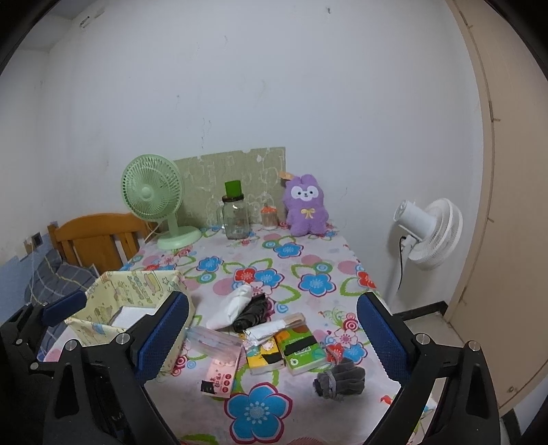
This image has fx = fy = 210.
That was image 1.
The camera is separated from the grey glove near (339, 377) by 19.7 cm.
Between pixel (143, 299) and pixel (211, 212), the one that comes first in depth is pixel (143, 299).
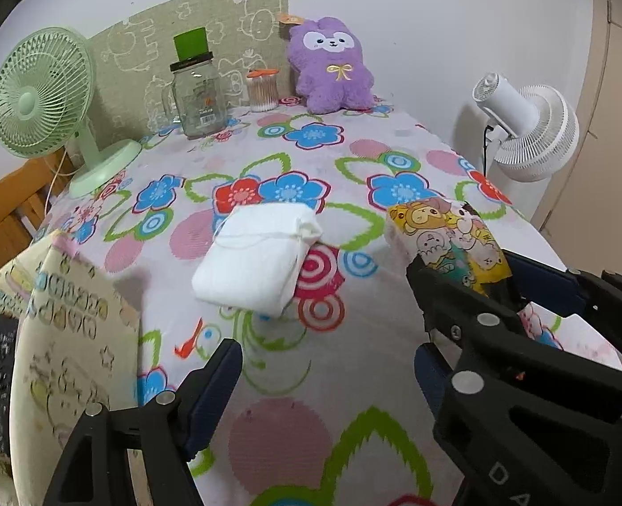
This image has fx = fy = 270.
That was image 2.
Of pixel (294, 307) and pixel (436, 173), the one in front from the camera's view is pixel (294, 307).
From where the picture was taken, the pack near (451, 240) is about 11.3 cm away.
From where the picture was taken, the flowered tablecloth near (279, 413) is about 13.1 cm away.
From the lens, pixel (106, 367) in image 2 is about 11.3 cm away.
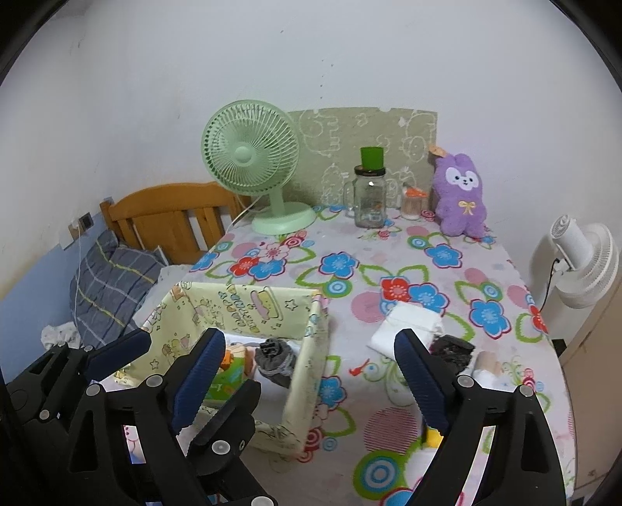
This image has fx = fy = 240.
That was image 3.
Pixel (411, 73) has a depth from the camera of 40.7 cm.
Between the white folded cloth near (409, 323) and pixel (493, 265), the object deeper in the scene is pixel (493, 265).
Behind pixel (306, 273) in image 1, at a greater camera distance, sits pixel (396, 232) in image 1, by 34.7 cm.
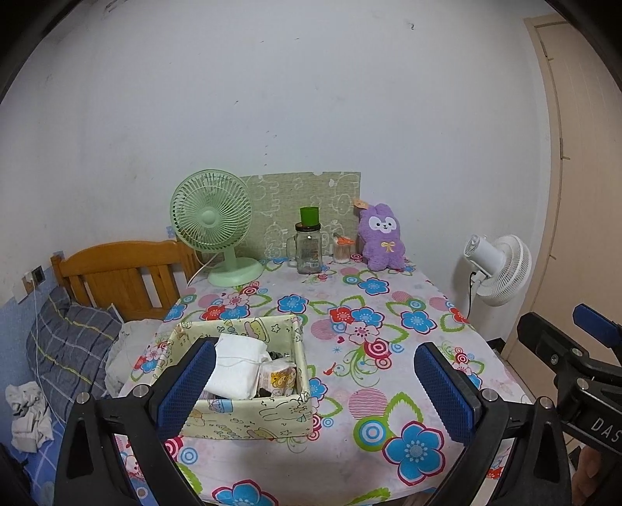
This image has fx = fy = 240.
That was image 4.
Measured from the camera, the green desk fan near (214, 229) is 53.2 cm away.
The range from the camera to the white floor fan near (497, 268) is 68.3 cm.
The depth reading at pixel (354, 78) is 57.1 cm.
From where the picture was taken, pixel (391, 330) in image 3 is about 28.6 cm away.
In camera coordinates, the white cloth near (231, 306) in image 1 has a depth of 32.0 cm.
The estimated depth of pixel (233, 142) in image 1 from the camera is 70.0 cm.
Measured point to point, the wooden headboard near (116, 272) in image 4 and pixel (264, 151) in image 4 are 77.0 cm apart.
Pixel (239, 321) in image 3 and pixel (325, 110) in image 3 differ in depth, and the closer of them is pixel (239, 321) in image 3.
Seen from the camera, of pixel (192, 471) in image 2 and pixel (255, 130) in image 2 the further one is pixel (255, 130) in image 2.
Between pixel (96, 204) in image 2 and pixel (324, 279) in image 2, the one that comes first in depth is pixel (324, 279) in image 2.
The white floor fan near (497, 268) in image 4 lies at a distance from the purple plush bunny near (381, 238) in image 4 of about 47.5 cm.
